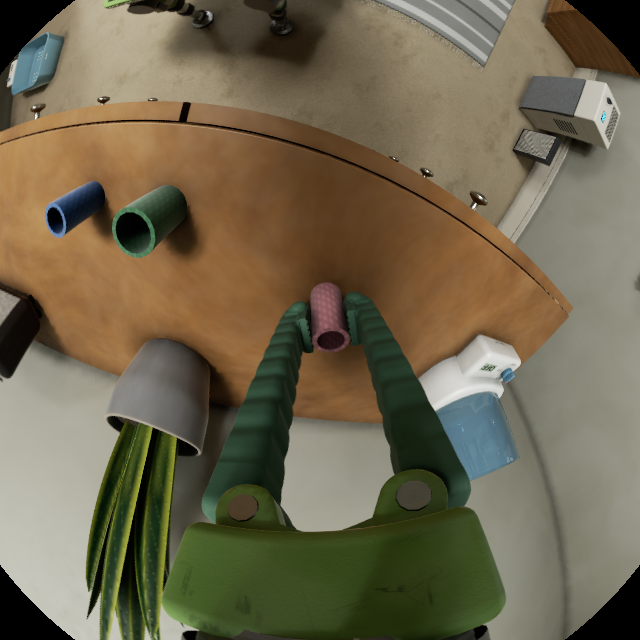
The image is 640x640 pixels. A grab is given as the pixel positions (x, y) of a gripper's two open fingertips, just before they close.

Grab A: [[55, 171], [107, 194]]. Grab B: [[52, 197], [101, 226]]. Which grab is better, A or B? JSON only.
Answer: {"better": "B", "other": "slips"}

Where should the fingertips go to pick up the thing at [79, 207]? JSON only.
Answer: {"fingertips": [[67, 182], [85, 231]]}

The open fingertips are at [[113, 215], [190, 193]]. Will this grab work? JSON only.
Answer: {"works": true}

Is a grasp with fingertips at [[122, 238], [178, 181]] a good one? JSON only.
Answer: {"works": true}

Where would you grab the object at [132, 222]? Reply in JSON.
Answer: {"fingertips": [[133, 188], [171, 247]]}

